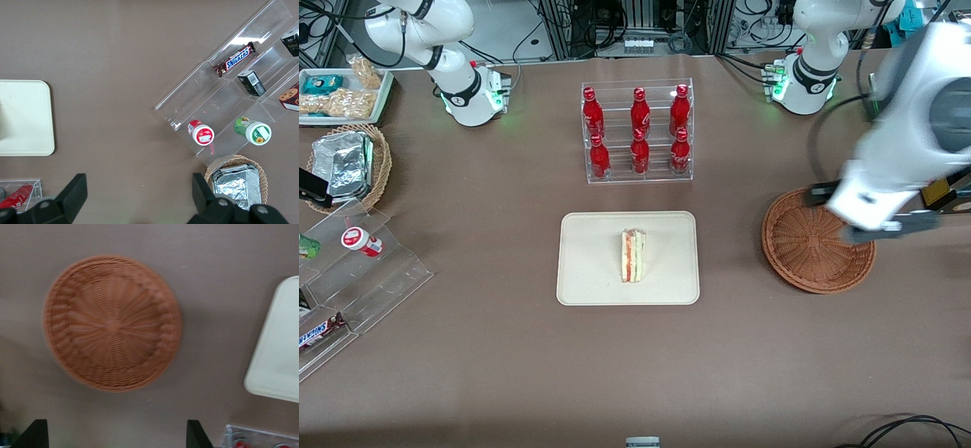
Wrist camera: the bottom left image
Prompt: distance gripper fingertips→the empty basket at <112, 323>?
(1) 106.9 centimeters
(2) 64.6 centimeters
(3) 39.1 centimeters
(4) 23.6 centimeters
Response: 3

